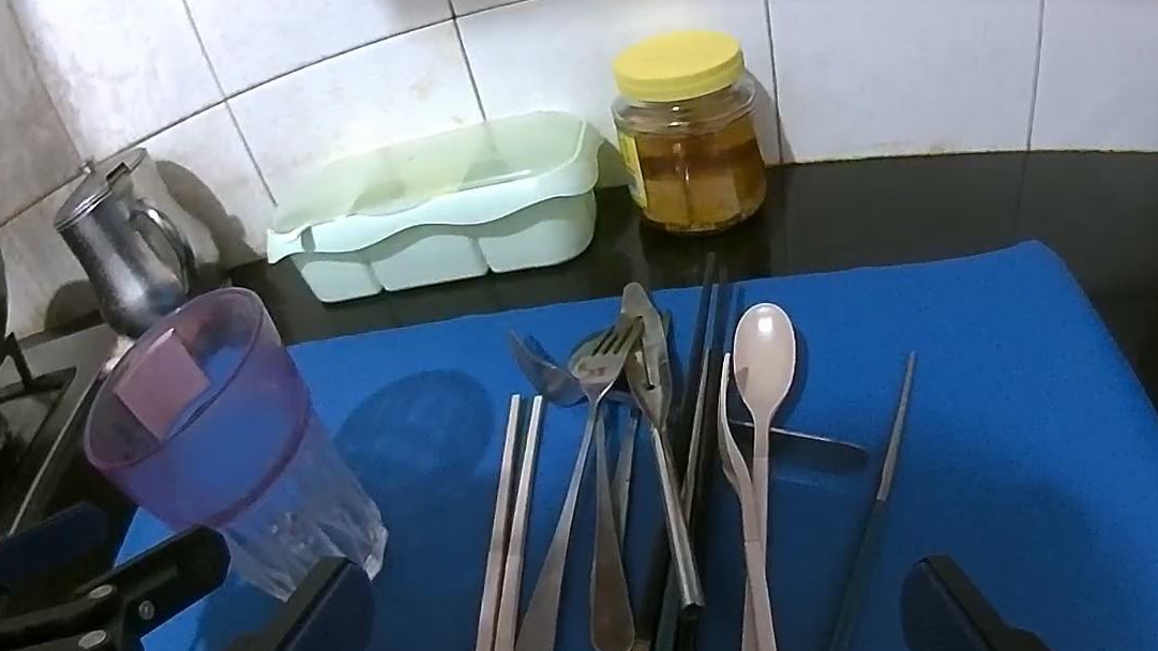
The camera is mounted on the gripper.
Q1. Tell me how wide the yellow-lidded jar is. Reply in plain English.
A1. Roughly 0.080m.

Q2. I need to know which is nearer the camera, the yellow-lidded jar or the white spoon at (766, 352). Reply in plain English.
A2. Going with the white spoon.

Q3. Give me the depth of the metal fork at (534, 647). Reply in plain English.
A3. Approximately 0.233m.

